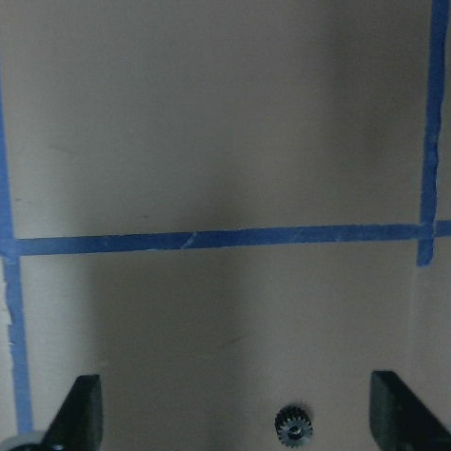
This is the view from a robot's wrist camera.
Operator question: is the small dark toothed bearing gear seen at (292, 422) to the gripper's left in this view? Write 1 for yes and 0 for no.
0
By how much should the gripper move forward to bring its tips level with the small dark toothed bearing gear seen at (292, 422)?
The small dark toothed bearing gear seen at (292, 422): 4.1 in.
